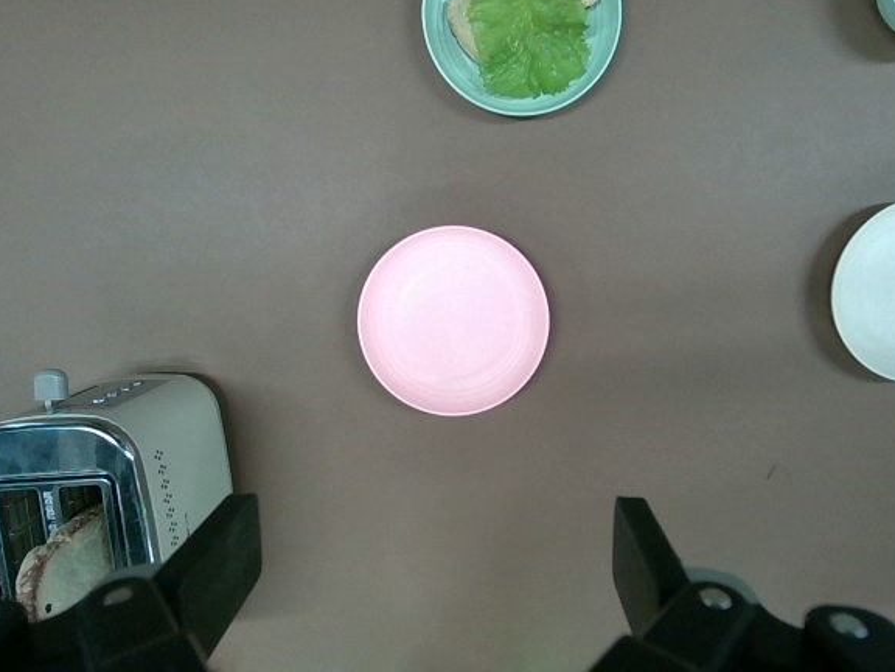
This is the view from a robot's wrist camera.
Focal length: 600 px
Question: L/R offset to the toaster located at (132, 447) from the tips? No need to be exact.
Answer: Left 27 cm.

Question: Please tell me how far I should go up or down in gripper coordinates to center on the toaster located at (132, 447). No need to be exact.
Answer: Down 8 cm.

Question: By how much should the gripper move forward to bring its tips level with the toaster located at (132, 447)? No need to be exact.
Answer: 32 cm.

